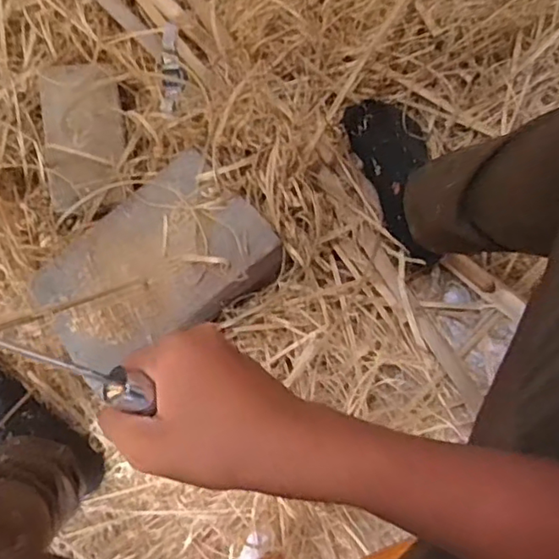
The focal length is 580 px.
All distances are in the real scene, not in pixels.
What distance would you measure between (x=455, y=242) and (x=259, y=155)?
10.09 inches

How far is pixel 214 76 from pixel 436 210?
35.7cm

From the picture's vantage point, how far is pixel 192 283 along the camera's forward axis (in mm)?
678

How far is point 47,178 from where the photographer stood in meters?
0.79

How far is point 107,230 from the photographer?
72.1 cm

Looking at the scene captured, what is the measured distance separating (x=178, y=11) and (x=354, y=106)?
27.2 centimetres

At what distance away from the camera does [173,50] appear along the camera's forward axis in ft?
2.54

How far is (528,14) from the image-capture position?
743 millimetres

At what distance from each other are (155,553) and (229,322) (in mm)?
299

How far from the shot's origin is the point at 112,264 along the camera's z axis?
27.81 inches

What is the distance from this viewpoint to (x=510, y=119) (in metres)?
0.78

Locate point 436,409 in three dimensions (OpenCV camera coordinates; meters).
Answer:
(0.197, 0.163, 0.733)

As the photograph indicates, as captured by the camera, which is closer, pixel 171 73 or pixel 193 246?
pixel 193 246

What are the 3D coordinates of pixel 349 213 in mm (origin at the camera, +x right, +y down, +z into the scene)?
(89, -83, 739)

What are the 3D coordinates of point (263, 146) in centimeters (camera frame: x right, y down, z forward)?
(-2.0, -16.1, 70.8)

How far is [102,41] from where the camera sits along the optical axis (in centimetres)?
81.4

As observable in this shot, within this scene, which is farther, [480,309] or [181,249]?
[480,309]

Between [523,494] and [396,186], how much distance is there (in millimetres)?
468

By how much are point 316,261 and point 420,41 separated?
328 mm

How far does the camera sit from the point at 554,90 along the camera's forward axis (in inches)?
30.28

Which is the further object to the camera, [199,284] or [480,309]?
[480,309]
